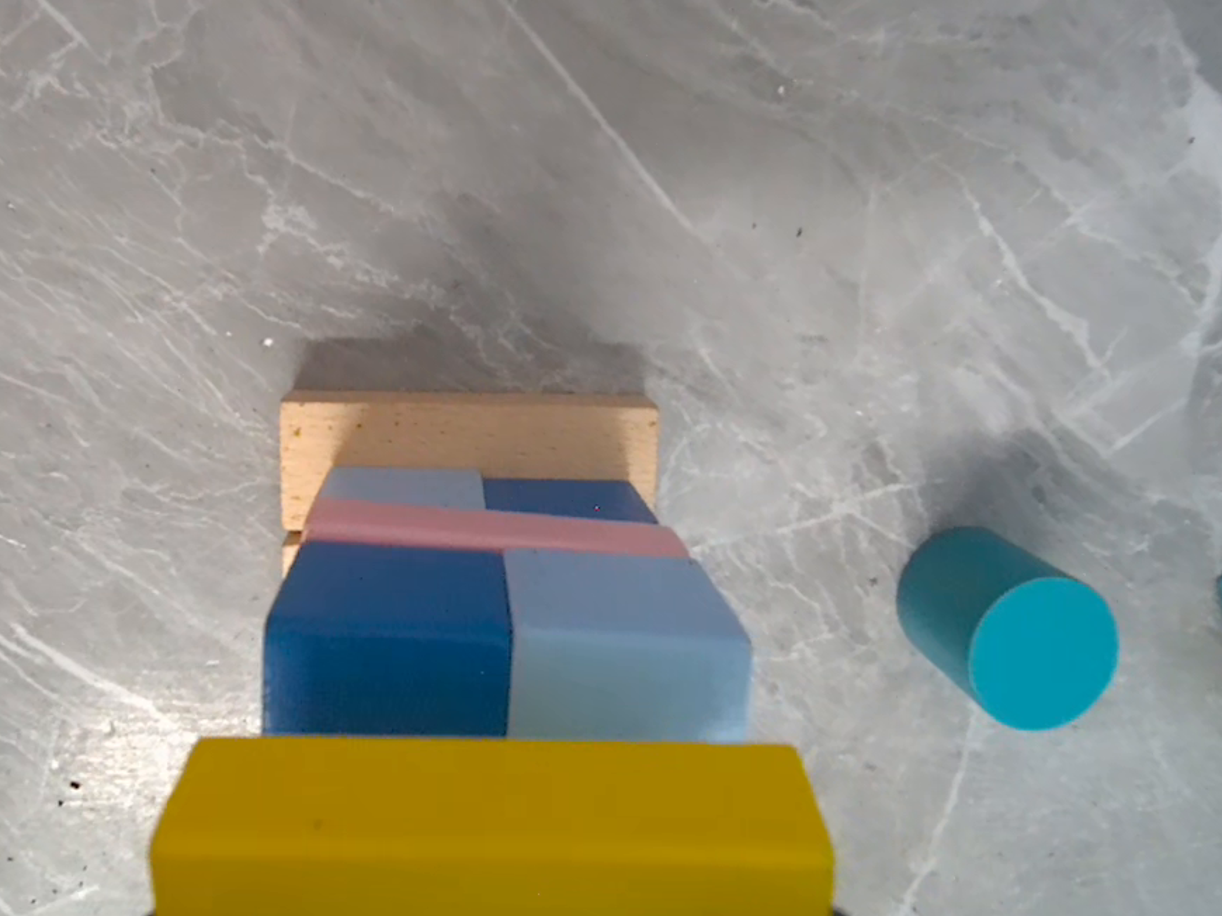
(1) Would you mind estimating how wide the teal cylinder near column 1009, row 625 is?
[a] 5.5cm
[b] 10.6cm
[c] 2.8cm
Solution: [c]
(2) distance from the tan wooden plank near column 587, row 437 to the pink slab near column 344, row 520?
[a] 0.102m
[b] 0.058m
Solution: [b]
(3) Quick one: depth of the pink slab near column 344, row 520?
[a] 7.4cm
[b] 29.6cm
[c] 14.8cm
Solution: [c]
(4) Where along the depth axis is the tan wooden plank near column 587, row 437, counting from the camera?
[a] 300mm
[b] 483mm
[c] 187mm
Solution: [c]
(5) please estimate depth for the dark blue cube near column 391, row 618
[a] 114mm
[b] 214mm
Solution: [a]
